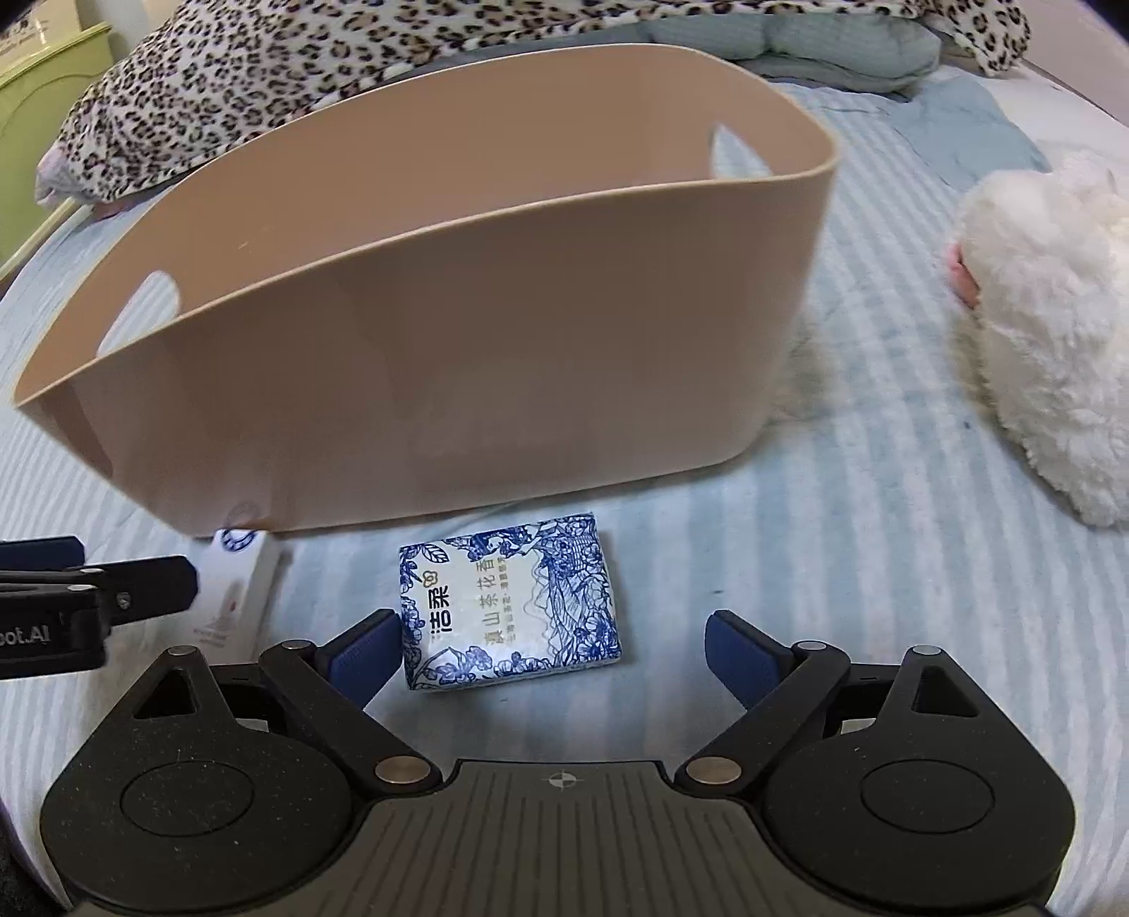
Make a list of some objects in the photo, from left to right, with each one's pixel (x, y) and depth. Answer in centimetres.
1. small white box: [236, 571], 17.2 cm
2. blue and white tissue pack: [535, 599], 13.0 cm
3. beige plastic bin: [542, 273], 10.1 cm

